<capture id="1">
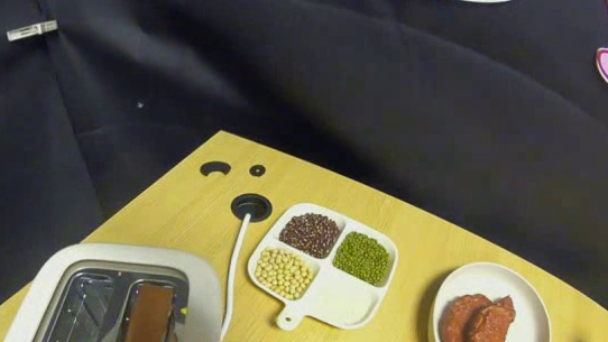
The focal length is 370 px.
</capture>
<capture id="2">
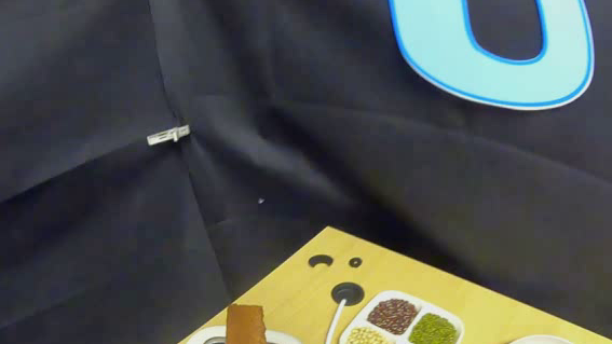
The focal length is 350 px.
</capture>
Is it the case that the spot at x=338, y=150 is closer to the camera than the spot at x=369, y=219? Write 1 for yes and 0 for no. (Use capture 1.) 0
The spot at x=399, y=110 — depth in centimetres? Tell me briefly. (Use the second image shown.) Approximately 57.3 cm.
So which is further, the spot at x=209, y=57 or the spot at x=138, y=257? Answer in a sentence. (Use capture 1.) The spot at x=209, y=57 is the more distant one.
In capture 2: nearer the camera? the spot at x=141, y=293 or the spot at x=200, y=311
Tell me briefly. the spot at x=141, y=293
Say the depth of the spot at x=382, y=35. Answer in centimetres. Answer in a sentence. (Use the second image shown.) I'd say 52.6 cm.
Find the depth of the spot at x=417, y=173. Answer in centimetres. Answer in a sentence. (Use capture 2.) The depth is 60.0 cm.
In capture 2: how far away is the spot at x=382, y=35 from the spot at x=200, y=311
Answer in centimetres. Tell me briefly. approx 92.9 cm
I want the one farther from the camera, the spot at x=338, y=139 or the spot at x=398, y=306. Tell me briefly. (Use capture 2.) The spot at x=338, y=139, I'd say.
